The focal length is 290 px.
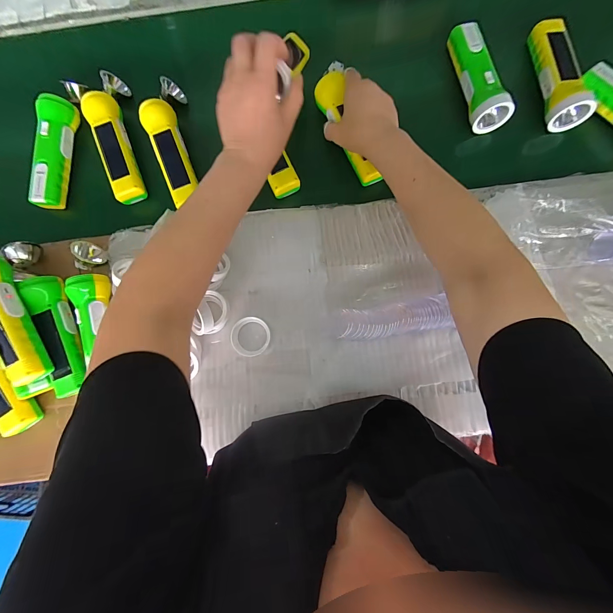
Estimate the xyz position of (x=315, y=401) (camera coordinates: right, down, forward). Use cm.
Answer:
(1.2, 12.7, 38.5)

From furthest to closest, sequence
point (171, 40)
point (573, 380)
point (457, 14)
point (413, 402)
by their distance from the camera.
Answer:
point (171, 40)
point (457, 14)
point (413, 402)
point (573, 380)

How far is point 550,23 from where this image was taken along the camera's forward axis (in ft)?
1.267

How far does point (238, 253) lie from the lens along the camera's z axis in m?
0.415

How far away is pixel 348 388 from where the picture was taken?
1.287ft

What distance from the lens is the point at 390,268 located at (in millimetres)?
410

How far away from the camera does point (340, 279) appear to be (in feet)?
1.351

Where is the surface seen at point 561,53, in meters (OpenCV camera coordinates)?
(0.340, -0.337, 0.385)

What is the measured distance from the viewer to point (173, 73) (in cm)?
65.7

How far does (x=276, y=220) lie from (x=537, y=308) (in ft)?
1.066

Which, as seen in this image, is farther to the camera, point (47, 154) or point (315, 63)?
point (315, 63)

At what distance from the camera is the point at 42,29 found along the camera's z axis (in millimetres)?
460

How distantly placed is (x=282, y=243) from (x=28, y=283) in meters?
0.334

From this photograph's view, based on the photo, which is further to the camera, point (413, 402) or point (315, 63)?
point (315, 63)

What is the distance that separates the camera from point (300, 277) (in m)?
0.414

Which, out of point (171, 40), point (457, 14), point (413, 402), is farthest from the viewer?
point (171, 40)

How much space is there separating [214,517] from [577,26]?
1035mm

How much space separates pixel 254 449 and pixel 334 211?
325 mm

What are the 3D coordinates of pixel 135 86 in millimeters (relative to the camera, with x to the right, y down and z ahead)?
(-378, -484, 637)

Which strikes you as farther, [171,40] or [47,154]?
[171,40]

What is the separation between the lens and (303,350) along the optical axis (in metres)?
0.404

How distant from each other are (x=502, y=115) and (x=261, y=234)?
1.210 ft

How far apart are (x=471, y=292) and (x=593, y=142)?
36.5 cm
